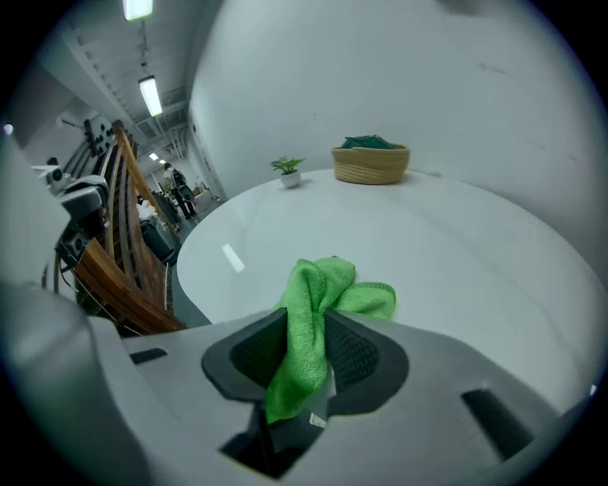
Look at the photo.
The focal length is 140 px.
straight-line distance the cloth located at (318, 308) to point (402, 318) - 77 millimeters
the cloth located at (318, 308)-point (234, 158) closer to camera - The cloth located at (318, 308)
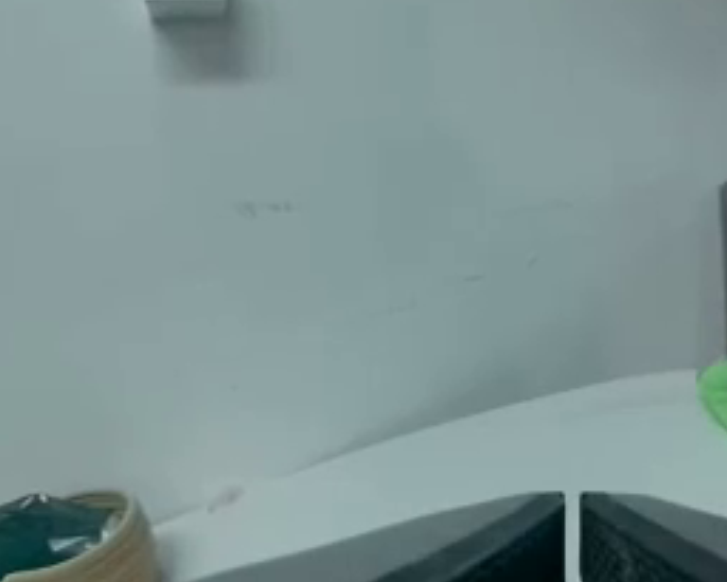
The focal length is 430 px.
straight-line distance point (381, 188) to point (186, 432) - 373 millimeters
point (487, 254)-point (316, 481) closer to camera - Point (316, 481)
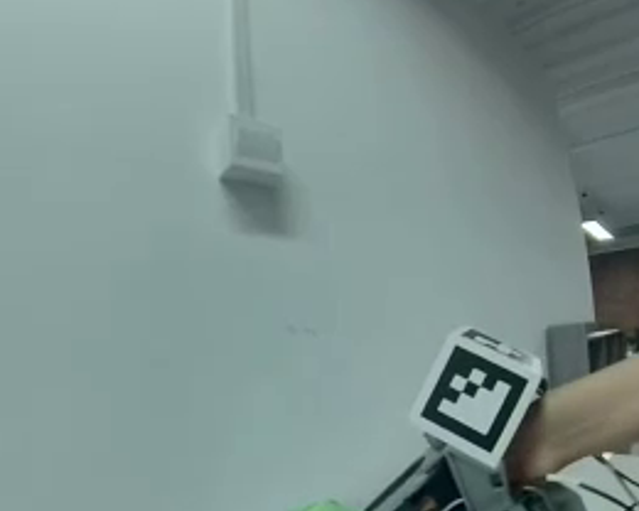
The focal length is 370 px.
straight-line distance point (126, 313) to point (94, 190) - 160 millimeters
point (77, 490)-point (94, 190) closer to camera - Point (77, 490)
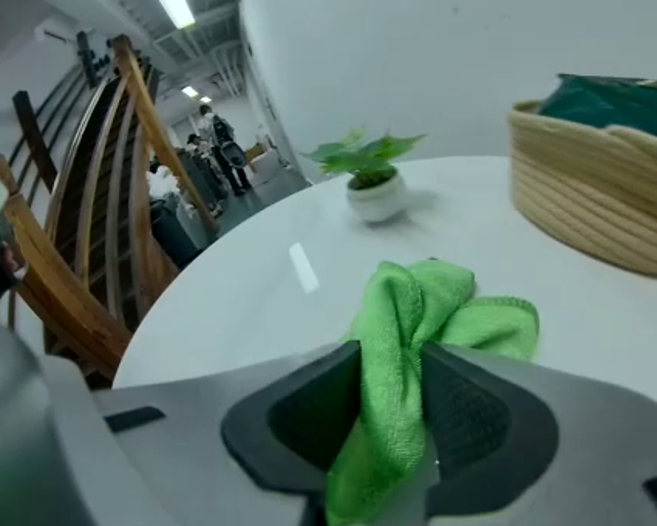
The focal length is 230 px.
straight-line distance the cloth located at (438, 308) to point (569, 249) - 119 millimeters
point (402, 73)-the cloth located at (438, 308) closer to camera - The cloth located at (438, 308)
